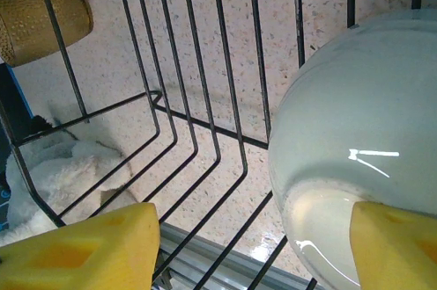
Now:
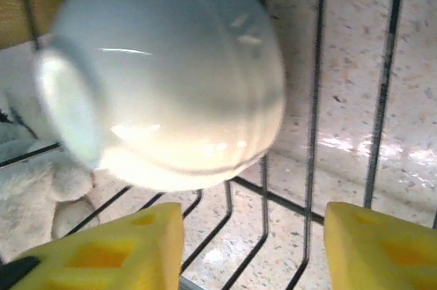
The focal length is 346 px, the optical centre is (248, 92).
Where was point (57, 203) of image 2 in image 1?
[102, 192]
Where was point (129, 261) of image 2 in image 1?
on the gripper
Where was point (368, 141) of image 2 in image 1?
hidden
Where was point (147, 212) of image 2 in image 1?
on the gripper
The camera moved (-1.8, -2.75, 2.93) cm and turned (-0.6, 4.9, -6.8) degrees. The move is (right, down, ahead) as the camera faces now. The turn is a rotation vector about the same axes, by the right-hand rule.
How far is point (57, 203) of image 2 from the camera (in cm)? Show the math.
Match in image 1: (102, 192)
Lens distortion: small
With the camera's turn undone = (102, 192) rotated by (0.6, -4.9, 6.8) degrees = (55, 172)
Disparity in y = 172 − 203 = -31 px
Pixels from centre = 172 − 92 = 80 px
Depth = (focal length × move down − pixels from centre × move ahead) / disparity = (346 × (-2.75) − 80 × 2.93) / (-31) = (-951.5 − 234.4) / (-31) = -1185.9 / (-31) = 38.3 cm
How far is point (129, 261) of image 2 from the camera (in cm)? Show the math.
Match in image 1: it moves with the camera, so can't triangulate
Depth by eye ≈ 6.3 cm
